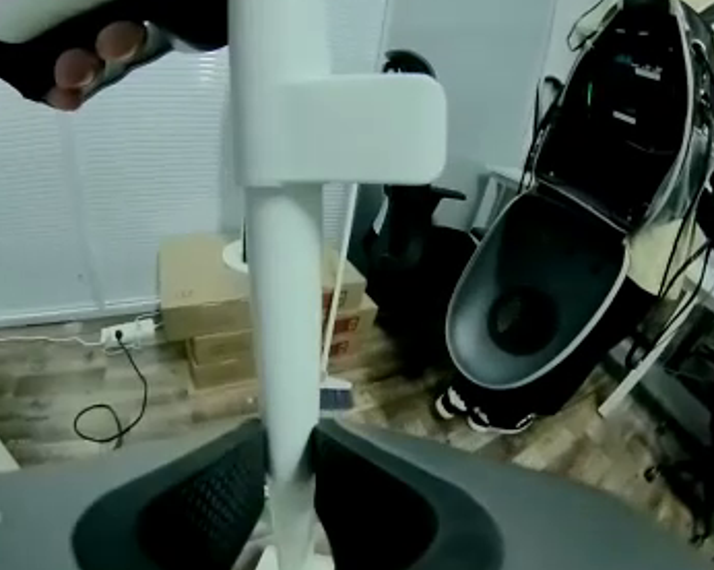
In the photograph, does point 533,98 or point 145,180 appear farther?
point 533,98

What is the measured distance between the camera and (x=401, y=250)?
1171 millimetres

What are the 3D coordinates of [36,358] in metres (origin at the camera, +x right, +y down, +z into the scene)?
(-1.245, 0.320, 0.828)

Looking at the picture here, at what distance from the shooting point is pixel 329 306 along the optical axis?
1.083 meters

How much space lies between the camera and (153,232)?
107.2 centimetres

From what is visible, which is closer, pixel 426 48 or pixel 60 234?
pixel 60 234

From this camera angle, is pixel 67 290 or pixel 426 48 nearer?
pixel 67 290

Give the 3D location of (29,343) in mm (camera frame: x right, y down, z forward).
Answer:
(-1334, 274, 859)

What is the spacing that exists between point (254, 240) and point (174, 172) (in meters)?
1.193

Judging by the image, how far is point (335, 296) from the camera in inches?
41.11

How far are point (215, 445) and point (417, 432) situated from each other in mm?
1152

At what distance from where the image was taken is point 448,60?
1281 millimetres

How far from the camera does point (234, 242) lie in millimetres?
1139

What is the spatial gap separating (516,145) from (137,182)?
206.9 cm

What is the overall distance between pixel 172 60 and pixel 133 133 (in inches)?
11.50

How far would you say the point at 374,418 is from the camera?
1.107 metres

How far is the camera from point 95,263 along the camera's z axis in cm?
99.7

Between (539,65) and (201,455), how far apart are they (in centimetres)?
231.2

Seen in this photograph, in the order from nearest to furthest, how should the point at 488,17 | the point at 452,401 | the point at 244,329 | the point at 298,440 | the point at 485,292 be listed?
the point at 298,440 → the point at 485,292 → the point at 244,329 → the point at 452,401 → the point at 488,17

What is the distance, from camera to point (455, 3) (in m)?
1.130

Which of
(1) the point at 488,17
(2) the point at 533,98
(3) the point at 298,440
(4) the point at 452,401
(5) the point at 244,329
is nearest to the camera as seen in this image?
(3) the point at 298,440

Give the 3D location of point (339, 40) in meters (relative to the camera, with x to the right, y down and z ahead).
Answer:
(-0.028, -0.935, 1.015)

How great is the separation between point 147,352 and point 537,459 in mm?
1573
